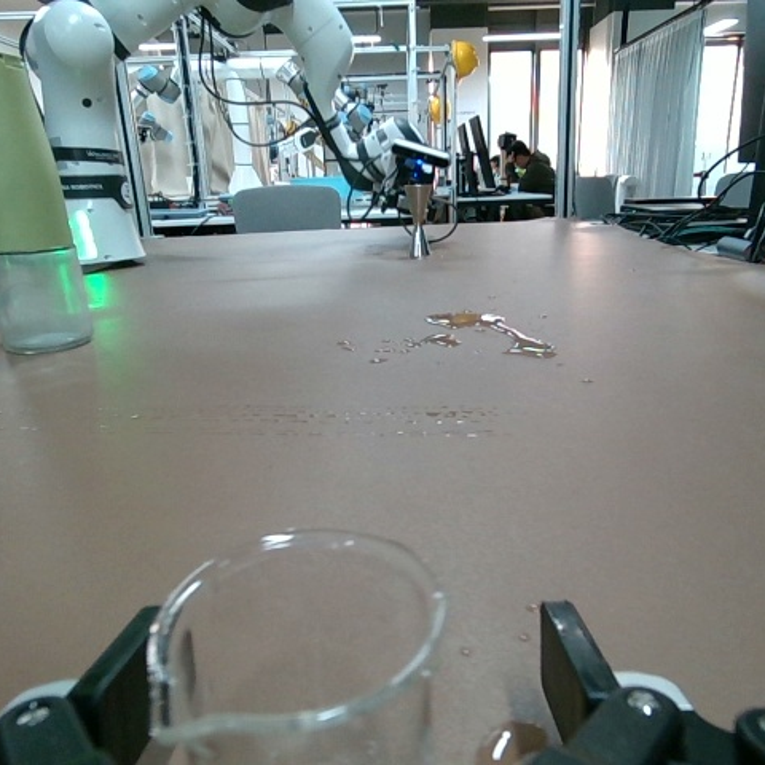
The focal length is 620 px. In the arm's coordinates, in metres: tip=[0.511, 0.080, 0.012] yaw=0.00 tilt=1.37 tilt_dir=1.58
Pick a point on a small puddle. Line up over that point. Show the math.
Small puddle: pixel (456, 321)
Where the gripper would land: (364, 672)
Error right in the picture: about 0.065 m
Error up in the picture: about 0.432 m
Picture right, in the arm's axes = (cos(yaw), sin(yaw)) = (cos(0.00), sin(0.00)) = (1.000, 0.000)
Picture up, in the arm's axes = (-sin(yaw), cos(yaw)) = (0.000, 1.000)
Move = error right * picture right + error up * picture up = 0.065 * (1.000, 0.000) + 0.432 * (0.000, 1.000) = (0.065, 0.432) m
New position = tip + move = (0.511, 0.080) + (0.065, 0.432) = (0.576, 0.512) m
Length of the move = sqrt(0.065^2 + 0.432^2) = 0.437 m
Lined up already (within 0.02 m)? 0.437 >= 0.02, so no
